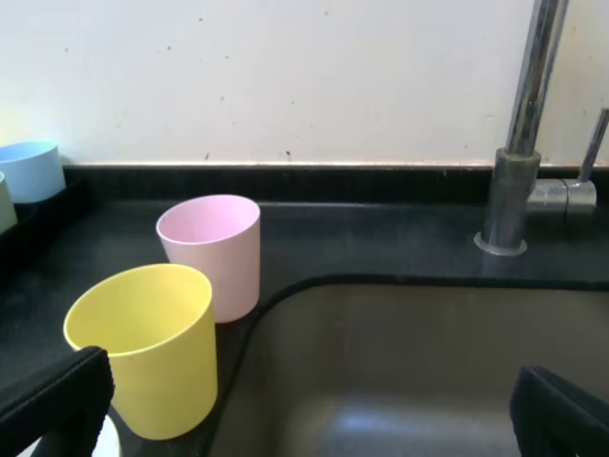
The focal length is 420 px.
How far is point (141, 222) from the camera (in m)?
0.48
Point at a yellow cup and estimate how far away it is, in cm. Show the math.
Location: (142, 316)
Edges: (112, 276), (209, 411)
Apparent size = √((209 − 112)² + (411 − 276)²) = 166 px
True size ≈ 10.1 cm
Depth = focal length × true size / apparent size = 420 × 10.1 / 166 = 25.6 cm
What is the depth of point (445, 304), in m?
0.37
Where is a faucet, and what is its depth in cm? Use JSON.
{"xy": [520, 194], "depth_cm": 36.5}
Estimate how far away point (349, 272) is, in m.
0.38
